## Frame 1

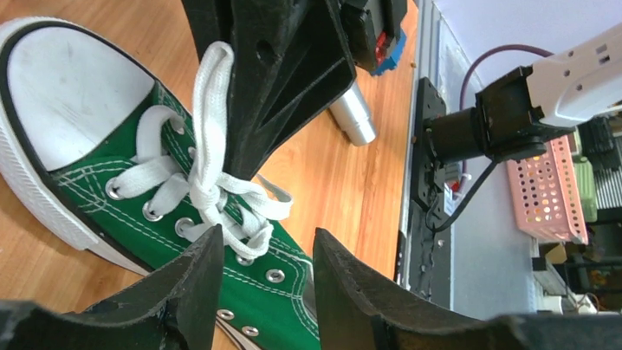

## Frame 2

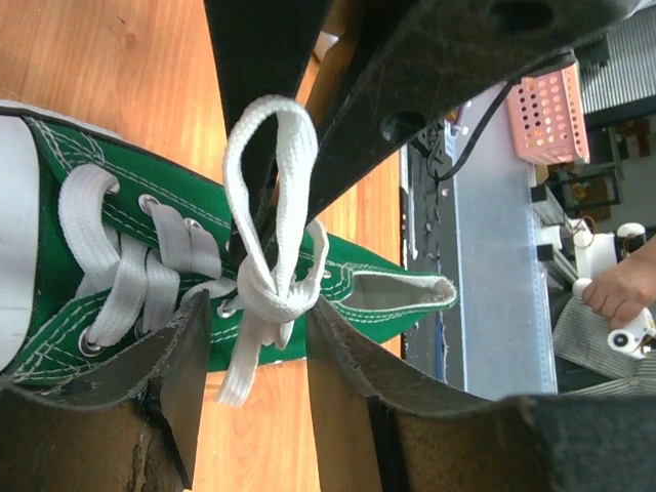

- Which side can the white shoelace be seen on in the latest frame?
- left
